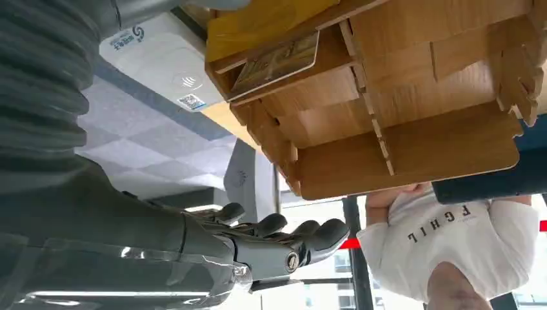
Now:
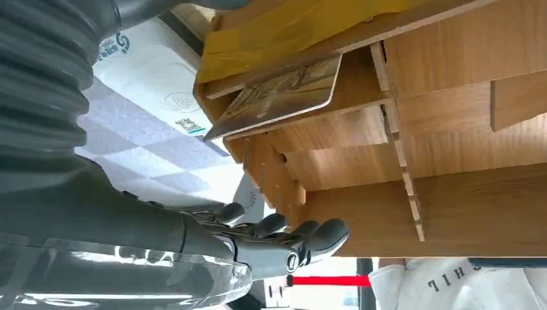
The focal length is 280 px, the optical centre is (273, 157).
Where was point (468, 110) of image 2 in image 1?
[417, 66]
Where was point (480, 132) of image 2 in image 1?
[429, 84]
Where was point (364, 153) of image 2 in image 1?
[342, 109]
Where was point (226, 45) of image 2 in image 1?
[226, 29]
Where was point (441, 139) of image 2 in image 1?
[401, 93]
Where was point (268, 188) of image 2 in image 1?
[267, 147]
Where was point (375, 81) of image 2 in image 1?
[344, 50]
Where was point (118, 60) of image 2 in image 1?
[133, 48]
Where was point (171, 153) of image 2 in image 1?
[156, 142]
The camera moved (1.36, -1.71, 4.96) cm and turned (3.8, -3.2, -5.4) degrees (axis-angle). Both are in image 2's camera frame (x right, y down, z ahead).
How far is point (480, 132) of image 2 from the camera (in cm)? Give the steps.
Match in image 1: (429, 84)
Lens distortion: small
Corrected for the turn = (429, 84) rotated by (-3.8, 3.2, 5.4) degrees = (453, 117)
Disparity in x = 453 - 480 = -27 px
Pixels from centre = 453 - 273 = 180 px
Depth = (focal length * move right - pixels from centre * move ahead) / disparity = (280 * 1.36 - 180 * 4.96) / (-27) = (380.8 - 892.8) / (-27) = -512 / (-27) = 19.0 cm
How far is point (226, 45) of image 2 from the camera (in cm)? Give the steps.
Match in image 1: (226, 29)
Lens distortion: small
Corrected for the turn = (226, 29) rotated by (-3.8, 3.2, 5.4) degrees = (254, 49)
Disparity in x = 254 - 226 = 28 px
Pixels from centre = 254 - 273 = -19 px
Depth = (focal length * move right - pixels from centre * move ahead) / disparity = (280 * 1.36 - (-19) * 4.96) / 28 = (380.8 - (-94.24)) / 28 = 475.04 / 28 = 17.0 cm
